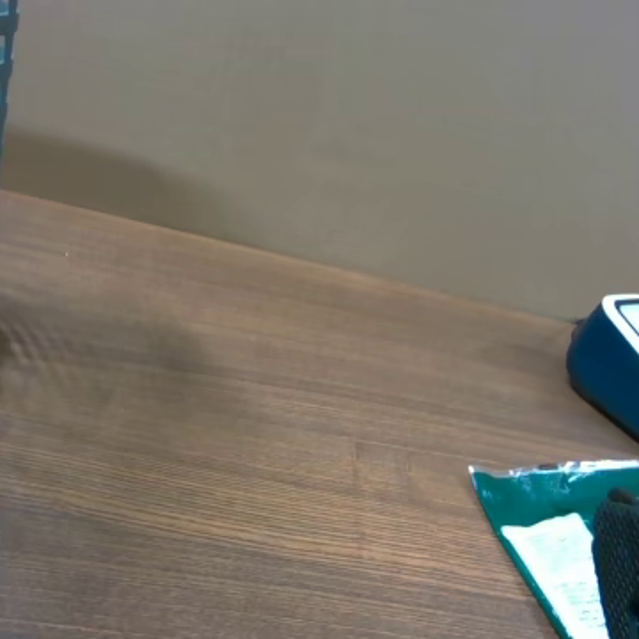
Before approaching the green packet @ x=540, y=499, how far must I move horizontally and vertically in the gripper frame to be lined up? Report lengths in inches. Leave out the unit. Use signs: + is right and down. +6, +8
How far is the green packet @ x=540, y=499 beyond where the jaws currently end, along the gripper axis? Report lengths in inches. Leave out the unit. 8
